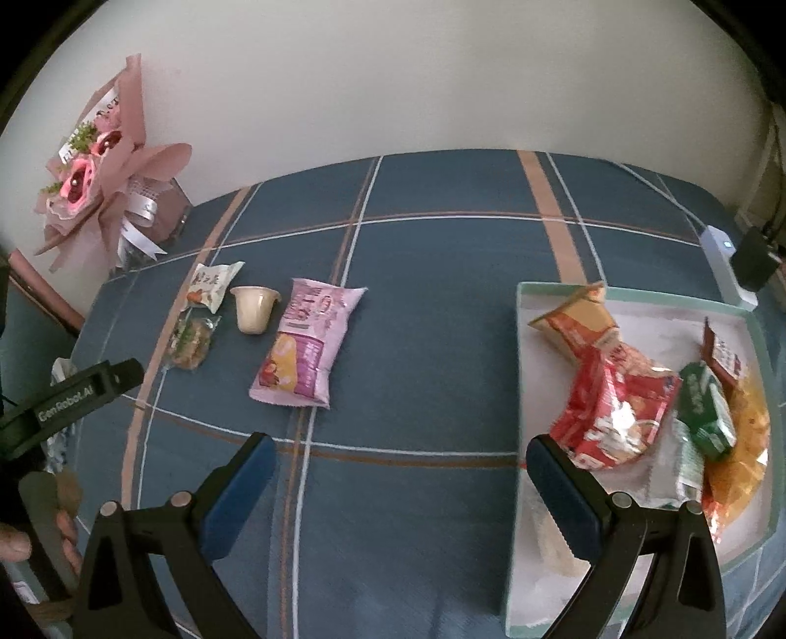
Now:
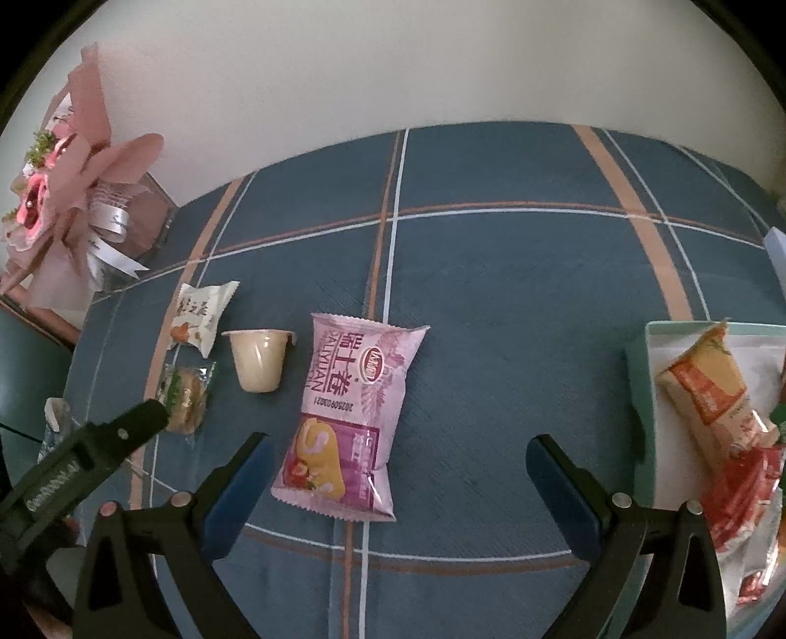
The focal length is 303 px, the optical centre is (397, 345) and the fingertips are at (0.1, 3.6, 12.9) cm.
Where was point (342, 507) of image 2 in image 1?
[294, 397]
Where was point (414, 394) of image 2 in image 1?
[353, 333]
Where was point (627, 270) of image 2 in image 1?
[530, 256]
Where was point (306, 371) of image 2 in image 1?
[284, 310]
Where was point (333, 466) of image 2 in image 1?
[292, 363]
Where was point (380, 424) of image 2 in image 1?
[325, 340]
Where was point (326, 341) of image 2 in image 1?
[298, 292]
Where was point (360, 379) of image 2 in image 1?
[316, 311]
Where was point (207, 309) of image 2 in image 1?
[218, 280]
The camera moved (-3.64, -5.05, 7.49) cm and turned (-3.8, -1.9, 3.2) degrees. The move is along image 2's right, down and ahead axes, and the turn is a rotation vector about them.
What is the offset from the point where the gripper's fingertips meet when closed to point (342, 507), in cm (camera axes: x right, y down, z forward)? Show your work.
In image 1: (294, 397)
Lens distortion: too large to triangulate
Depth ≈ 12.5 cm
Right of the camera ≈ -2.6 cm
Down from the camera ≈ 7.5 cm
Offset = (right, down, depth) - fingertips = (-2.6, 7.5, 12.5) - (0.1, 3.6, 12.9) = (-2.7, 3.9, -0.4) cm
Would closing now pinch that exact spot? no
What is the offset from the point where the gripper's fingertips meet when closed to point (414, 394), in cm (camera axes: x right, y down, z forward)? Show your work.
In image 1: (353, 333)
Lens distortion: small
With the camera's turn undone = (353, 333) rotated by (3.8, 1.9, -3.2) degrees = (362, 315)
Shift in y = 315 - 394 = -79 px
Pixels from centre = 315 - 345 = -30 px
Depth = (focal length * move down - pixels from centre * move ahead) / shift = (303 * (-5.05) - (-30) * 7.49) / (-79) = (-1530.15 - (-224.7)) / (-79) = -1305.45 / (-79) = 16.5 cm
Right of the camera = (x - centre x) * depth / focal length = (414 - 397) * 16.5 / 303 = 0.9 cm
Down from the camera = (y - centre y) * depth / focal length = (394 - 345) * 16.5 / 303 = 2.7 cm
Offset = (right, down, depth) - fingertips = (0.9, 2.7, 16.5) - (0.1, 3.6, 12.9) = (0.8, -0.9, 3.6) cm
Would closing now pinch that exact spot? no
